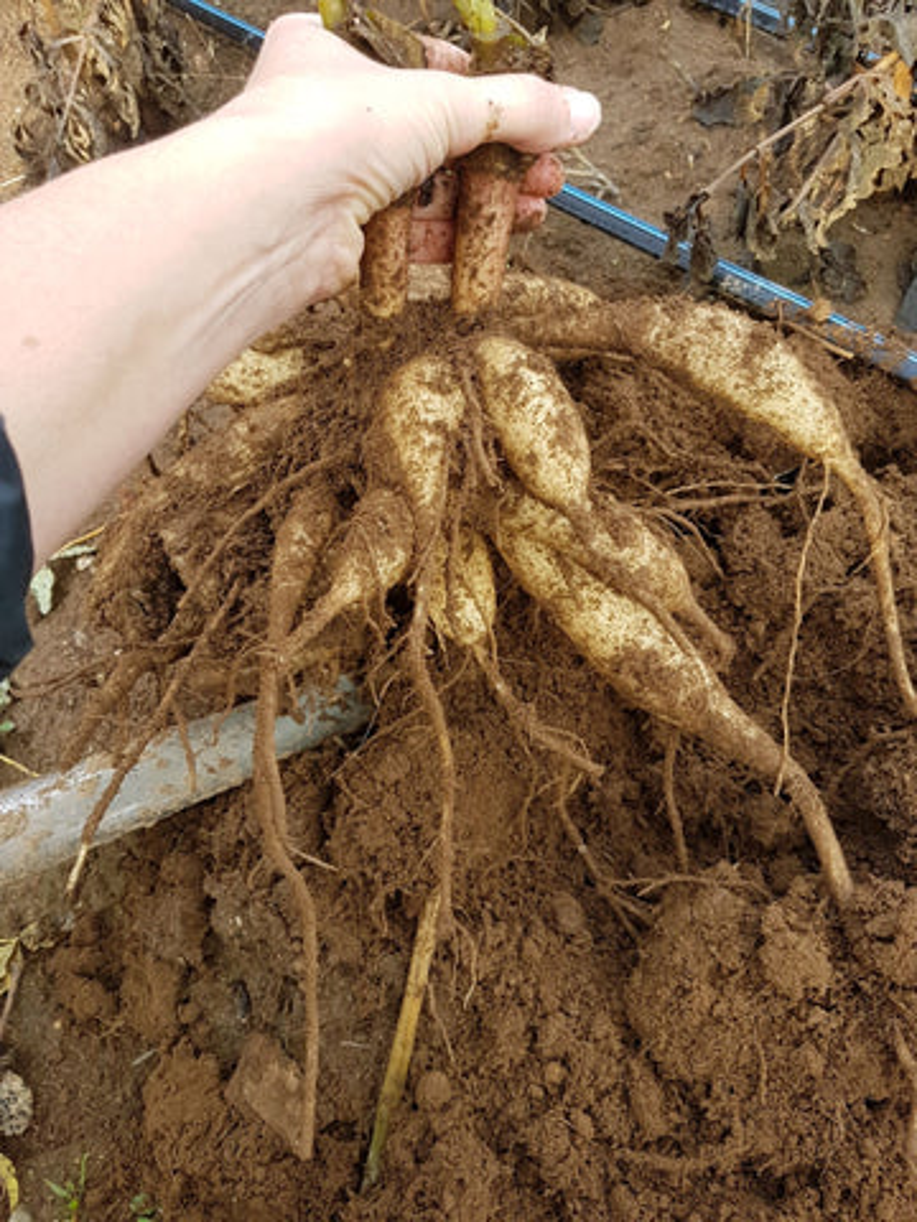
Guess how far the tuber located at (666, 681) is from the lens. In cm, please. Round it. Roughly 54 cm from the viewpoint.
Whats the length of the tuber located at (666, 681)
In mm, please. I'd put the tuber located at (666, 681) at 224 mm.
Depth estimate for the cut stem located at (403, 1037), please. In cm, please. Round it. The camera is 54 cm from the cut stem located at (403, 1037).
